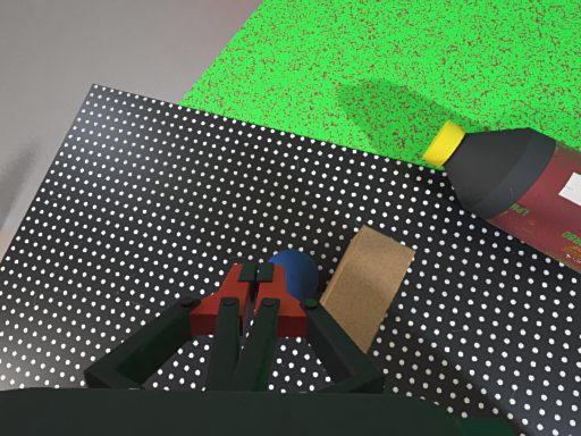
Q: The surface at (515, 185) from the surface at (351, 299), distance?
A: 12 cm
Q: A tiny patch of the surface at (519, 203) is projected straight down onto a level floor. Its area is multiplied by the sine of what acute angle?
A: 38 degrees
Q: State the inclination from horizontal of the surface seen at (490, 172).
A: 49 degrees
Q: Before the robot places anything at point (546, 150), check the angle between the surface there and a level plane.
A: 12 degrees
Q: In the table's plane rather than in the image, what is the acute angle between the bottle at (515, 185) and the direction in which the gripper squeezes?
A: 33 degrees
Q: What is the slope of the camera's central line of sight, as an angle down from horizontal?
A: 76 degrees
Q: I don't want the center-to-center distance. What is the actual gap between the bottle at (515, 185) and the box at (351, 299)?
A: 6 cm
